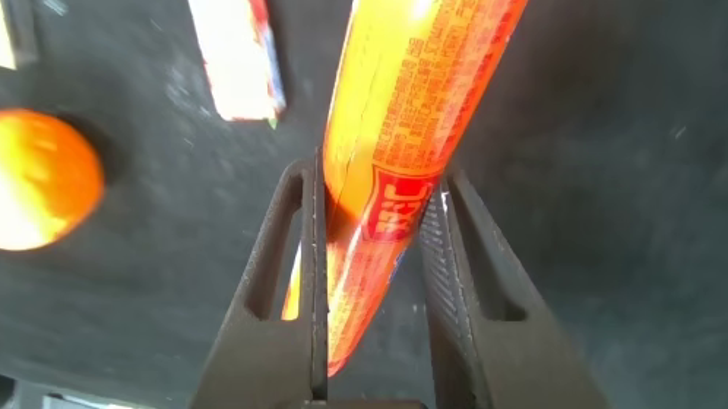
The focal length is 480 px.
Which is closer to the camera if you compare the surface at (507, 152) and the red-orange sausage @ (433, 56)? The red-orange sausage @ (433, 56).
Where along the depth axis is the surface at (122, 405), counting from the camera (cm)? 42.5 cm.
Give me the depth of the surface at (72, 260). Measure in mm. 331 mm.
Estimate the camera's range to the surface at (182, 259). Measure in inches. 12.2 in.
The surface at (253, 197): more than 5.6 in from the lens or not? Yep.
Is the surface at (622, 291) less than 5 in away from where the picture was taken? Nope.
